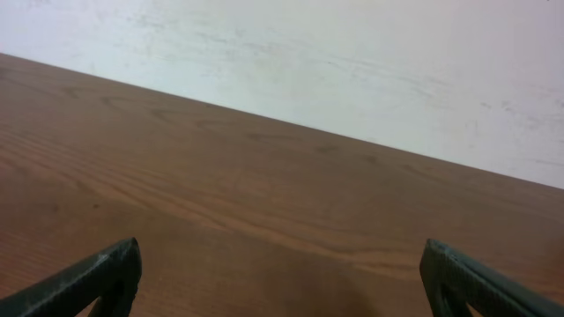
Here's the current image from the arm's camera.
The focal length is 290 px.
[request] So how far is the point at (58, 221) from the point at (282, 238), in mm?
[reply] 238 mm or so.
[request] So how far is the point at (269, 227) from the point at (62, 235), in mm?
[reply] 213 mm or so.
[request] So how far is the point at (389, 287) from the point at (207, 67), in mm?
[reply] 508 mm or so.
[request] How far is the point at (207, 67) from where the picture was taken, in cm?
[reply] About 58.9 cm.
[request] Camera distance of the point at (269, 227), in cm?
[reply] The point at (269, 227) sits about 34.3 cm away.
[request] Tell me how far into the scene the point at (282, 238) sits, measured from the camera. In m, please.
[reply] It's roughly 0.331 m from the lens.
